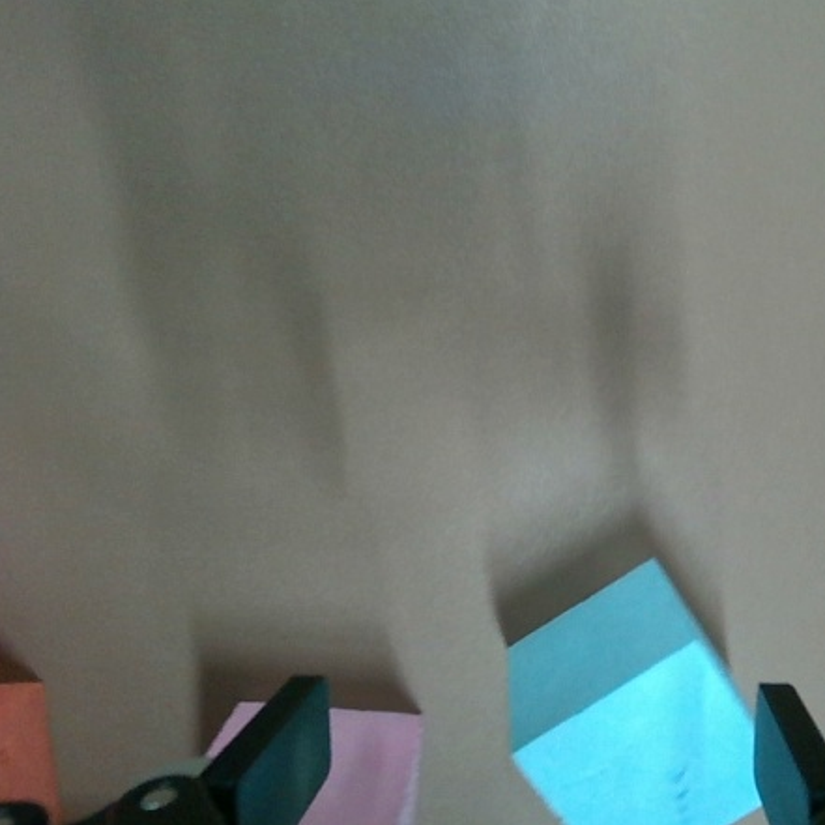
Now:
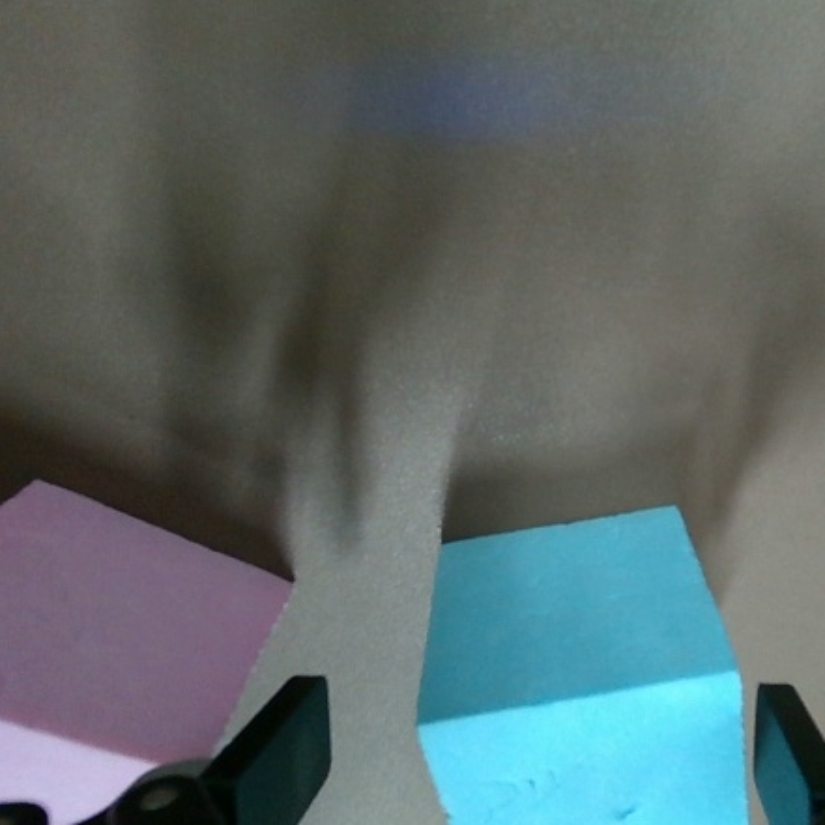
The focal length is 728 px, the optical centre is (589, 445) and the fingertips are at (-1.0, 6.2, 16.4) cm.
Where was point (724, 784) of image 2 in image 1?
[737, 728]
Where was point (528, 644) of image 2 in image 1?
[571, 680]
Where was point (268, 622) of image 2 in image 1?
[413, 750]
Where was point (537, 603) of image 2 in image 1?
[574, 653]
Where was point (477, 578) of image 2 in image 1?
[535, 658]
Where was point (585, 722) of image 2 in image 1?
[618, 713]
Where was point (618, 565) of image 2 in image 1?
[620, 609]
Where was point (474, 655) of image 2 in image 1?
[540, 701]
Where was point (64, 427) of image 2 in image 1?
[247, 659]
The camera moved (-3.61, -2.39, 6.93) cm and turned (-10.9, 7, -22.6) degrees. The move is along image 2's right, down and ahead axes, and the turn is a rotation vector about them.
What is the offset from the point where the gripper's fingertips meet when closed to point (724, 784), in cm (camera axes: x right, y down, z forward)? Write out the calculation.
In image 1: (737, 728)
Lens distortion: small
With the camera's turn undone = (737, 728) rotated by (10.9, -7, 22.6) degrees = (557, 595)
Disparity in y = 595 - 784 = -189 px
Pixels from centre = 595 - 445 = 150 px
Depth = (focal length * move down - pixels from centre * move ahead) / disparity = (728 * (-2.39) - 150 * 6.93) / (-189) = (-1739.92 - 1039.5) / (-189) = -2779.42 / (-189) = 14.7 cm
Right of the camera = (x - centre x) * depth / focal length = (724 - 589) * 14.7 / 728 = 2.7 cm
Down from the camera = (y - centre y) * depth / focal length = (784 - 445) * 14.7 / 728 = 6.8 cm
From the fingertips = (right, down, depth) - fingertips = (2.7, 6.8, 14.7) - (-1.0, 6.2, 16.4) = (3.7, 0.6, -1.7) cm
Is that point where the fingertips would close? maybe
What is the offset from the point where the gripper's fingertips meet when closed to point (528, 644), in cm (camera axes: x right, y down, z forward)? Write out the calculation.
In image 1: (571, 680)
Lens distortion: small
With the camera's turn undone = (571, 680) rotated by (10.9, -7, 22.6) degrees = (425, 499)
Disparity in y = 499 - 644 = -145 px
Pixels from centre = 499 - 445 = 54 px
Depth = (focal length * move down - pixels from centre * move ahead) / disparity = (728 * (-2.39) - 54 * 6.93) / (-145) = (-1739.92 - 374.22) / (-145) = -2114.14 / (-145) = 14.6 cm
Right of the camera = (x - centre x) * depth / focal length = (528 - 589) * 14.6 / 728 = -1.2 cm
Down from the camera = (y - centre y) * depth / focal length = (644 - 445) * 14.6 / 728 = 4.0 cm
From the fingertips = (right, down, depth) - fingertips = (-1.2, 4.0, 14.6) - (-1.0, 6.2, 16.4) = (-0.2, -2.2, -1.8) cm
Is that point where the fingertips would close? no
